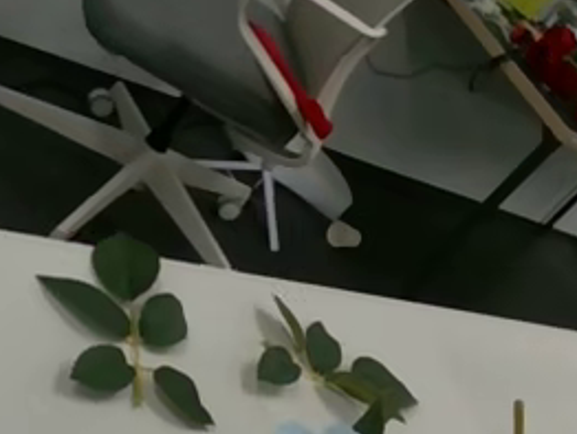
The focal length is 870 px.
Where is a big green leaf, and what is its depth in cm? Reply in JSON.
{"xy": [86, 305], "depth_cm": 49.8}
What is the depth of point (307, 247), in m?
2.330
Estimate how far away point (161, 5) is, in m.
1.544
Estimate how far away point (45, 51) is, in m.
2.126
